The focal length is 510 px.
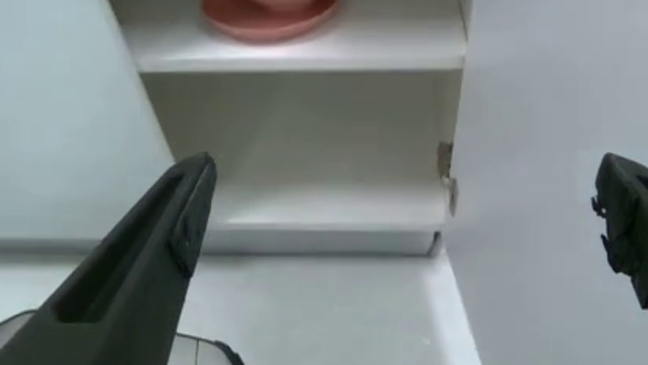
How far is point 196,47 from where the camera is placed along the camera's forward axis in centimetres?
59.0

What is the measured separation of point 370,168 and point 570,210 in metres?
0.472

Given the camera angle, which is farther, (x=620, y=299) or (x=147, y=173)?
(x=147, y=173)

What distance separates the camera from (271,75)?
973mm

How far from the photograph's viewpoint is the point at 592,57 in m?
0.306

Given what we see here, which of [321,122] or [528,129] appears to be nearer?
[528,129]

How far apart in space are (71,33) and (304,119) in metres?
0.424

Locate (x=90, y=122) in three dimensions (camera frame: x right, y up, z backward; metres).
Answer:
(-0.272, 0.070, -0.630)

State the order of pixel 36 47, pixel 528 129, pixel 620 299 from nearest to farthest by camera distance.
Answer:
pixel 620 299 → pixel 528 129 → pixel 36 47

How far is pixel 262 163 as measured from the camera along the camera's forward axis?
0.848 meters

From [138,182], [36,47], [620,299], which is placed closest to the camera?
[620,299]

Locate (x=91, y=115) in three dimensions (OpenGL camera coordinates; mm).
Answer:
(-266, 78, -619)

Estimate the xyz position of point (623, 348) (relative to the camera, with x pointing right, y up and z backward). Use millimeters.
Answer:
(195, -109, -313)

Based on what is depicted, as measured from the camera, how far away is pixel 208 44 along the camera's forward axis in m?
0.592

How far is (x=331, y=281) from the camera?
82.6 cm

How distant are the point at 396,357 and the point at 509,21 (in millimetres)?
506

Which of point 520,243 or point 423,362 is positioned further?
point 423,362

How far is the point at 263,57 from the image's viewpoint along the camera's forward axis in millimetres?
570

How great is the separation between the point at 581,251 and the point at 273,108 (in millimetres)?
660

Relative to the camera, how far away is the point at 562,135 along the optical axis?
35.7 cm

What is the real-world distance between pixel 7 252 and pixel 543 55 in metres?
0.928

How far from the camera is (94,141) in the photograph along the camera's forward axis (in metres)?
0.651

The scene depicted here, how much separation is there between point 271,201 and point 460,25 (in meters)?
0.389
